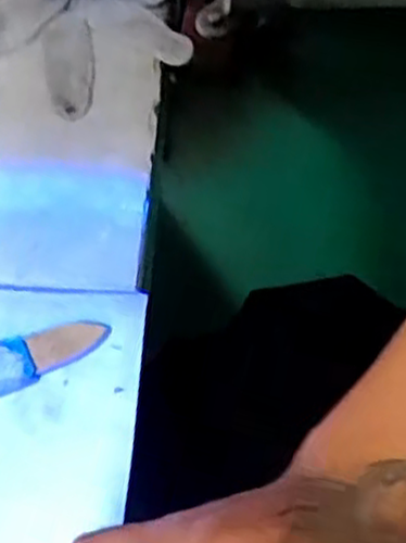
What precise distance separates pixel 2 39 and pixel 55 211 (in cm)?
12.6

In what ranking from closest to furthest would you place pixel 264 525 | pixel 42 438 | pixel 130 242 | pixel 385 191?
pixel 264 525
pixel 42 438
pixel 130 242
pixel 385 191

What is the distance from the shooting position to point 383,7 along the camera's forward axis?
1.336m

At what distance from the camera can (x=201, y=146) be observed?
135.5 centimetres

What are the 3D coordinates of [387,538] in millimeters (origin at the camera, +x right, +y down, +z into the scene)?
(67, 98, 317)

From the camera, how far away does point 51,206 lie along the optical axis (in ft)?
1.520

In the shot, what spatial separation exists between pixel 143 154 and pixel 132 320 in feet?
0.340

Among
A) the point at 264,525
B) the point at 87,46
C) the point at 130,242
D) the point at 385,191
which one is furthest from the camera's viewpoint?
the point at 385,191

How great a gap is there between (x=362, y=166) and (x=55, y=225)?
97.7 cm

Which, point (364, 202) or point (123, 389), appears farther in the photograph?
point (364, 202)

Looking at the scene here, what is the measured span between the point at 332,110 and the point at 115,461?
107.1 cm

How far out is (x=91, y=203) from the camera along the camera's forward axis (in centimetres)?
46.5

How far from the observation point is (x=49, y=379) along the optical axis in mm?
419

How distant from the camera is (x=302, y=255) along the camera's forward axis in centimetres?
141.0

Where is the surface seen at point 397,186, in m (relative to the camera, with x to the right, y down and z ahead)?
(0.303, -0.133, 1.360)

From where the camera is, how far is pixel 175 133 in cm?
134.2

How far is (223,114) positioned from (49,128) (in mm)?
898

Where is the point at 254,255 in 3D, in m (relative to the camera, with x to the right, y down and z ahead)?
(0.083, -0.025, 1.388)

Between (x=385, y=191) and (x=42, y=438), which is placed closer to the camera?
(x=42, y=438)

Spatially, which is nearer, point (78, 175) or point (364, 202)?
point (78, 175)

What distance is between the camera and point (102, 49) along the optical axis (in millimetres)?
509

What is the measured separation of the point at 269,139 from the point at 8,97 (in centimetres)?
91.4

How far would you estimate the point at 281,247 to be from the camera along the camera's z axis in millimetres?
1401
